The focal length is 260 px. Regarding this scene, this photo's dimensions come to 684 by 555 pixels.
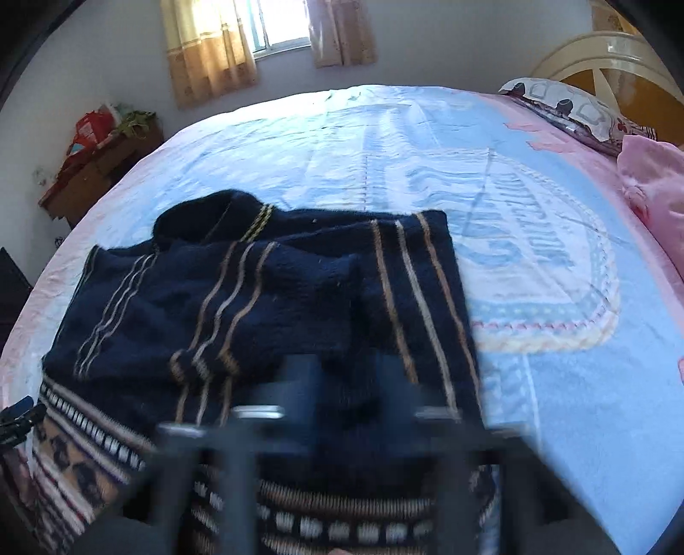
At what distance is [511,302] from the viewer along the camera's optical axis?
163 mm

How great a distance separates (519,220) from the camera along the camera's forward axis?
216 millimetres

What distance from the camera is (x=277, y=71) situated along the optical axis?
136.7cm

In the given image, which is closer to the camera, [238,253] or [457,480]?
[457,480]

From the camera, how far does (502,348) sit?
14.3 centimetres

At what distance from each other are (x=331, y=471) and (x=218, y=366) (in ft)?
0.29

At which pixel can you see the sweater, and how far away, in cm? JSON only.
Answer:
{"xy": [265, 308], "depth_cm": 16.2}

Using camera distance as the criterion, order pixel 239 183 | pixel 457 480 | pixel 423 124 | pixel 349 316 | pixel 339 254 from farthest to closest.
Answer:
pixel 423 124, pixel 239 183, pixel 339 254, pixel 349 316, pixel 457 480

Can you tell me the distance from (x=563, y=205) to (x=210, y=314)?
0.39m

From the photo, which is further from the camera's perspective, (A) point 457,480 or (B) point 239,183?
(B) point 239,183

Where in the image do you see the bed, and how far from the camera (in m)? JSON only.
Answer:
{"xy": [556, 384], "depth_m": 0.118}

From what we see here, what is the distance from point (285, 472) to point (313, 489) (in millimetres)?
16

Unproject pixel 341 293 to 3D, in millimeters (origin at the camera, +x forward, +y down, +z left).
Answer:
(160, 1, 2)

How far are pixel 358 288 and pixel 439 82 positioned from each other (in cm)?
206.9

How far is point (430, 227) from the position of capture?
0.592ft

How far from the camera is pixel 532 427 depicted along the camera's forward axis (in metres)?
0.11

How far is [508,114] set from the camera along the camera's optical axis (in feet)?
1.55

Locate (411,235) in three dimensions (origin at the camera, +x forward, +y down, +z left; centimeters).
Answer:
(18.0, -4.0, -4.7)

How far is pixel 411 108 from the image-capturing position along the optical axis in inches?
19.52
